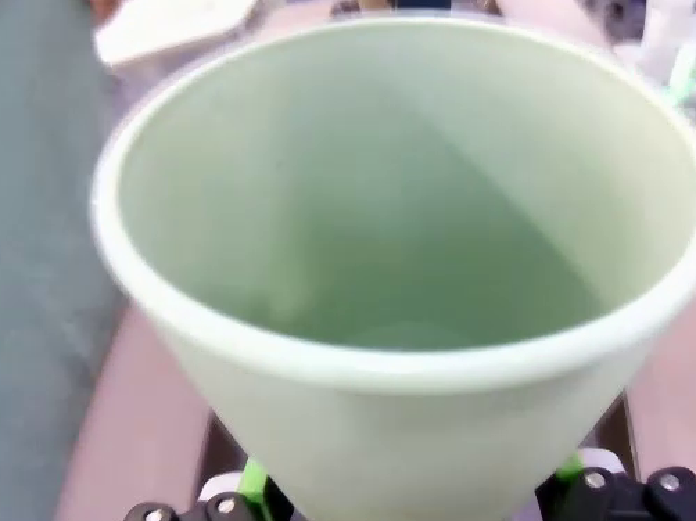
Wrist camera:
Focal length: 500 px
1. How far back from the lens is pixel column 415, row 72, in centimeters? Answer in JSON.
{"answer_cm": 11.5}
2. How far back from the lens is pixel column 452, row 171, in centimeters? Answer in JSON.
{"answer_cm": 12.6}
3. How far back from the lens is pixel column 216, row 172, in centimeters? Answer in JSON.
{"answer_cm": 10.5}
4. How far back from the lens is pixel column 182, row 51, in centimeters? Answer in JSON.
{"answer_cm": 106.7}
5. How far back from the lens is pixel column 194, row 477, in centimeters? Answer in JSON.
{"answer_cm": 33.4}
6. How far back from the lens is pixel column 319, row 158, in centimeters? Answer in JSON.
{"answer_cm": 12.3}
